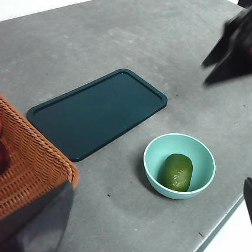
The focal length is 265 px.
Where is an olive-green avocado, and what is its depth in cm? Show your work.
Location: (177, 172)
Endpoints: (160, 168), (191, 175)
Apparent span = sqrt((191 - 160)**2 + (175 - 168)**2) = 32 px
Actual span ~ 5.1 cm
Depth = focal length * actual span / apparent span = 265 * 5.1 / 32 = 42.2 cm
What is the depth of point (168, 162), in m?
0.450
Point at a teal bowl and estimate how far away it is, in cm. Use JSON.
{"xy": [195, 150], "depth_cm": 47.7}
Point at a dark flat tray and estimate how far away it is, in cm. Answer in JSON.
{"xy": [97, 110], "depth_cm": 55.6}
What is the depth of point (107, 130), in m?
0.523
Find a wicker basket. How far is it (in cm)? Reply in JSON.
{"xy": [20, 176], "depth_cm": 42.6}
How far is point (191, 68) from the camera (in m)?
0.719
